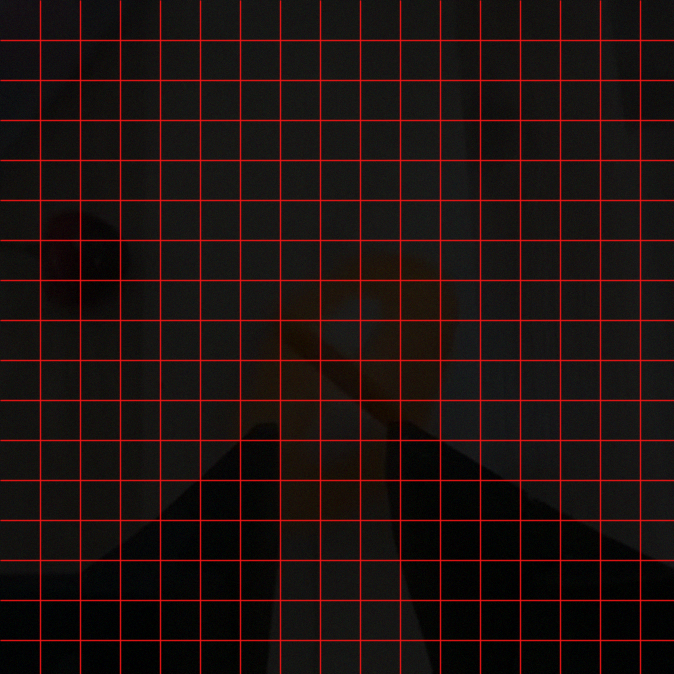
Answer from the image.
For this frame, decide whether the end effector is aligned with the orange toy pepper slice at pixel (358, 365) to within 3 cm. Yes
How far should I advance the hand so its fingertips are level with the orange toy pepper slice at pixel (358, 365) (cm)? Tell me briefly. About 1.5 cm, forward only.
